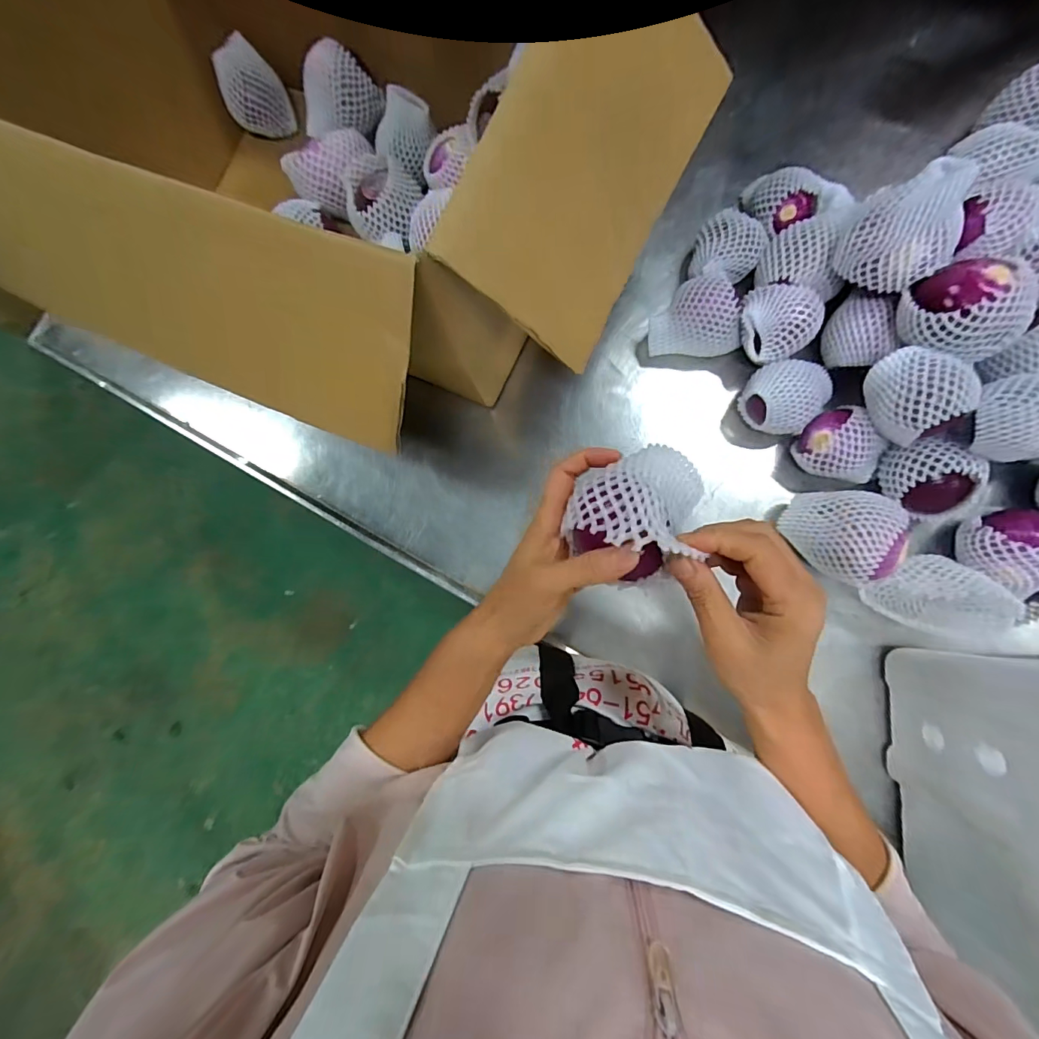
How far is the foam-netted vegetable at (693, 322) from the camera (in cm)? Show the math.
Endpoints: (649, 321), (739, 321)
Actual size ≈ 10.1 cm
Size in pixels = 739 - 649 = 90 px
Focal length ≈ 470 px
Depth = focal length * actual size / size in pixels = 470 * 10.1 / 90 = 52.7 cm
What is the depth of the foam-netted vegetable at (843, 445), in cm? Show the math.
Endpoints: (790, 445), (886, 445)
Actual size ≈ 10.0 cm
Size in pixels = 886 - 790 = 96 px
Depth = focal length * actual size / size in pixels = 470 * 10.0 / 96 = 49.0 cm
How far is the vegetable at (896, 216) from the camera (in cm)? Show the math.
Endpoints: (832, 260), (977, 174)
Actual size ≈ 15.9 cm
Size in pixels = sqrt((977 - 832)^2 + (260 - 174)^2) = 169 px
Depth = focal length * actual size / size in pixels = 470 * 15.9 / 169 = 44.2 cm
